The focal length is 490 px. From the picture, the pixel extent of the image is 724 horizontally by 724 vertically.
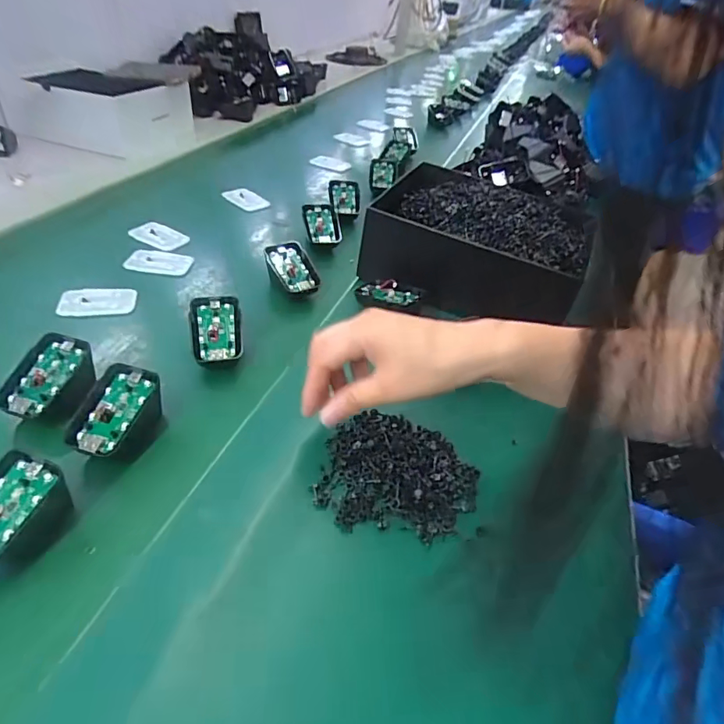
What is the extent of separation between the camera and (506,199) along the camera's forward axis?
0.592 metres

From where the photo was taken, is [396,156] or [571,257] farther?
[396,156]

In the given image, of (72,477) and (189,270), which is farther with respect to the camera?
(189,270)

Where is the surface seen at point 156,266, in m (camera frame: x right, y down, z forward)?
(-0.229, -0.106, 0.542)

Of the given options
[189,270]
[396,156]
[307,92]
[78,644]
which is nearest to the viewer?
[78,644]

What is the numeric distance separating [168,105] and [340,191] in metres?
0.348

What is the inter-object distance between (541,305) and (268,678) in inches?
15.14

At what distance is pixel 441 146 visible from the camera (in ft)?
3.938

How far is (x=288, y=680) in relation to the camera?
295mm

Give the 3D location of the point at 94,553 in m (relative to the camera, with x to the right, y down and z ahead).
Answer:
(-0.166, 0.119, 0.302)

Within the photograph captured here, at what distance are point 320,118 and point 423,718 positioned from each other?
114.9 cm

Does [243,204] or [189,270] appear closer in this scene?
[189,270]

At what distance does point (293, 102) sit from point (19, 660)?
115.1cm

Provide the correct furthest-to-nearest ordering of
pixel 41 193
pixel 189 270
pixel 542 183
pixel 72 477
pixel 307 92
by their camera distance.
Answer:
pixel 307 92 > pixel 542 183 > pixel 41 193 > pixel 189 270 > pixel 72 477

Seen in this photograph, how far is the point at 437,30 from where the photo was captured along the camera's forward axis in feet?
7.280

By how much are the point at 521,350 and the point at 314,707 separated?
9.74 inches

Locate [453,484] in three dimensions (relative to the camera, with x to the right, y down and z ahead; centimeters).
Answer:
(6.7, 9.0, 35.8)

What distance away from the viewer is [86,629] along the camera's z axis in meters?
0.283

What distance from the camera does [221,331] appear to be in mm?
434

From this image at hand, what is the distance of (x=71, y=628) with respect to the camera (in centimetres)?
28.2

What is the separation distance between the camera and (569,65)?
1.943 metres

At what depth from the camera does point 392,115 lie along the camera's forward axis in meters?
1.232

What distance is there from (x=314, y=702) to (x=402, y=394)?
0.627 feet
